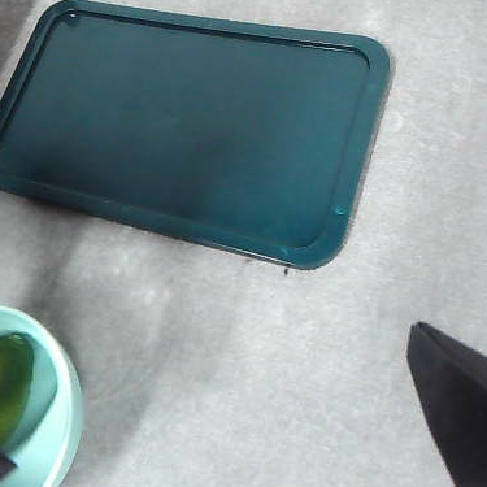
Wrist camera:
* **offset from gripper axis to the teal bowl near x=44, y=447:** left: 84 millimeters and down: 179 millimeters
* **the dark green tray near x=217, y=133 left-right offset from the jaws:** right: 17 millimeters
* **remaining stroke from fingertips to the dark green tray near x=217, y=133:** 283 millimeters
* **the teal bowl near x=44, y=447 depth (from camera):** 335 millimeters
